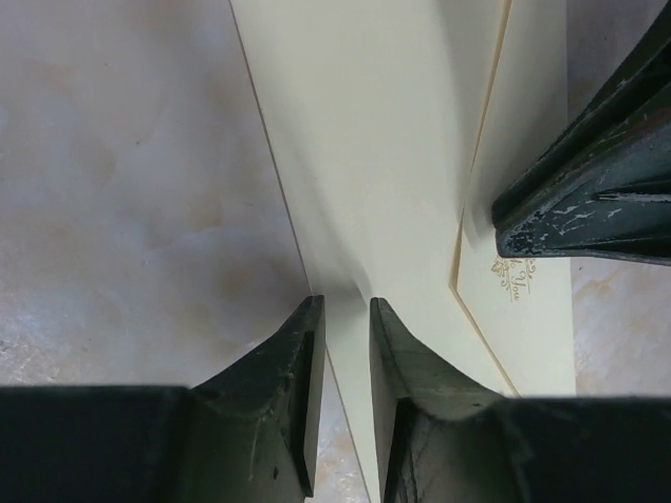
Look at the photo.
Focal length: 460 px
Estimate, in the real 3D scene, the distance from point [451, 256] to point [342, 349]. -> about 5.2 cm
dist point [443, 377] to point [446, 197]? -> about 8.9 cm
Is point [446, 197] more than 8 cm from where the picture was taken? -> yes
